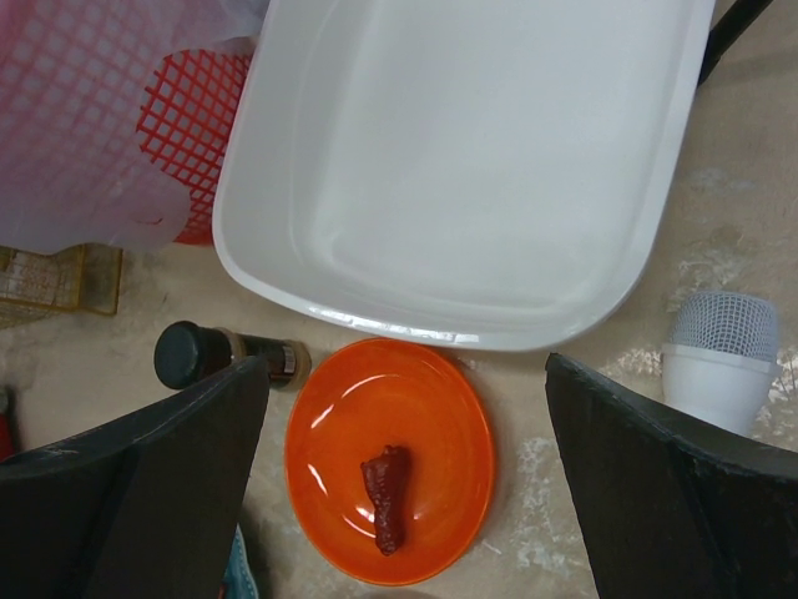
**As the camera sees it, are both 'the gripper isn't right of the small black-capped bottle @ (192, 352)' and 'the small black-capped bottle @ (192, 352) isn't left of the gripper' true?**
no

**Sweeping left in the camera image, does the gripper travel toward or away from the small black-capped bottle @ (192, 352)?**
toward

